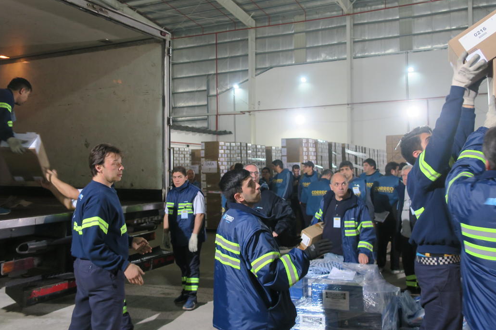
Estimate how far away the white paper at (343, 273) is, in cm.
324.0
